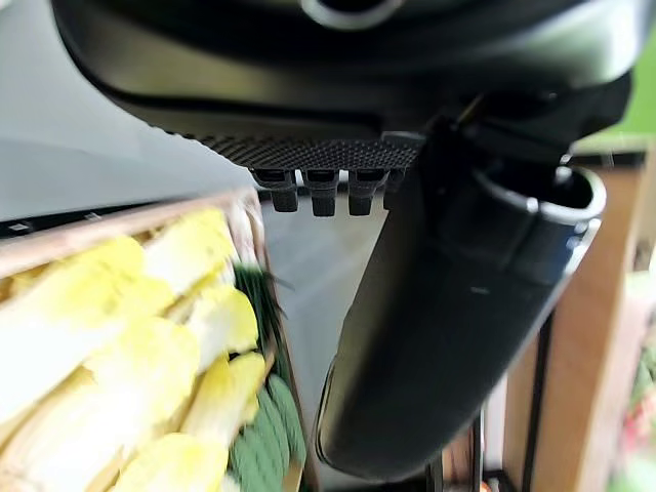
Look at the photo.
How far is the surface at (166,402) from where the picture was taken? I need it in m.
About 0.345 m

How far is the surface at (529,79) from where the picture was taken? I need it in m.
About 0.045 m

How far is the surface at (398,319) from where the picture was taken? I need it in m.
About 0.065 m

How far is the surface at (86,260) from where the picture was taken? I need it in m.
About 0.299 m

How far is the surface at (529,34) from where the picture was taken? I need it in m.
About 0.039 m

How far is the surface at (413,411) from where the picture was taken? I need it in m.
About 0.075 m

